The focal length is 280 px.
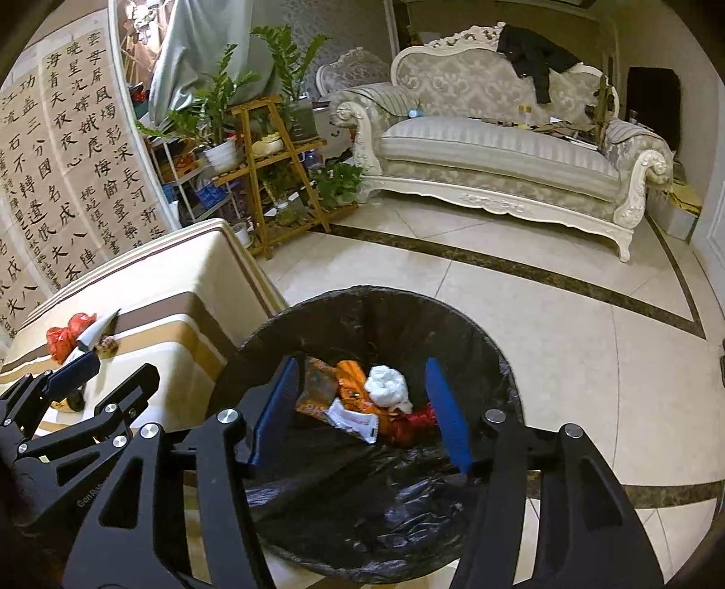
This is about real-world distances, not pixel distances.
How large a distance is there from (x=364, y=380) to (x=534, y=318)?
0.850m

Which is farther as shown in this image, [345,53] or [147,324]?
[345,53]

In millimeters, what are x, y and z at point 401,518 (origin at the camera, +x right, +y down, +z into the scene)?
(32, 186, 173)

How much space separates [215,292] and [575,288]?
124.1 centimetres

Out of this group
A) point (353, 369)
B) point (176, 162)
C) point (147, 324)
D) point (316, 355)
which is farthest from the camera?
point (176, 162)

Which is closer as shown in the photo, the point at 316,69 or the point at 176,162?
the point at 176,162

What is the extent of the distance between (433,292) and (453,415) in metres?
0.988

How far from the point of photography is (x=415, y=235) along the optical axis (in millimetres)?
1322

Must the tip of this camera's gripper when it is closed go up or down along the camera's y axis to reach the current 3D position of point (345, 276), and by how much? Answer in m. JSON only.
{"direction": "up", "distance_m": 0.107}

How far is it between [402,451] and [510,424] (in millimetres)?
189

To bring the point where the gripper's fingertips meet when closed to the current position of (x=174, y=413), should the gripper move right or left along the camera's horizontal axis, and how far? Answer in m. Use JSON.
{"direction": "left", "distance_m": 0.132}

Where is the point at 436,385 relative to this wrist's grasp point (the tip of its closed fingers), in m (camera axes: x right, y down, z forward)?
(0.027, 0.000, -0.027)

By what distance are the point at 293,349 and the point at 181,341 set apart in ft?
0.458

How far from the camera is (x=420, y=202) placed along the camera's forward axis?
5.105 feet

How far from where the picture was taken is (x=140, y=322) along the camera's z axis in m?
0.206

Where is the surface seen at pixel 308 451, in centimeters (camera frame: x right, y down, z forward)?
(-5.1, 14.7, 22.6)

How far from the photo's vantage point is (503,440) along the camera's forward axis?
6.3cm

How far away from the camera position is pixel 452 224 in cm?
135.0

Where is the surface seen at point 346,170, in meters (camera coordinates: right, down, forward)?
(-0.085, -0.639, 1.357)

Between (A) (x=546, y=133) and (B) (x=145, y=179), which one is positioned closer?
(B) (x=145, y=179)

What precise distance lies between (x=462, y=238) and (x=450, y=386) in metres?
1.284

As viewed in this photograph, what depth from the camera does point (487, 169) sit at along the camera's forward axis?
3.709ft

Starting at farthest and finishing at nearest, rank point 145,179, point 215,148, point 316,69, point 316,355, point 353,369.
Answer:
point 316,69 → point 215,148 → point 145,179 → point 316,355 → point 353,369

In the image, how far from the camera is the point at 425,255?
120.1cm

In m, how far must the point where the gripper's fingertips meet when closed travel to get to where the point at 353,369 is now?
0.171

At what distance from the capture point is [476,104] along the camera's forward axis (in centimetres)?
136.6

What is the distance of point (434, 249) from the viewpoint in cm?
122.7
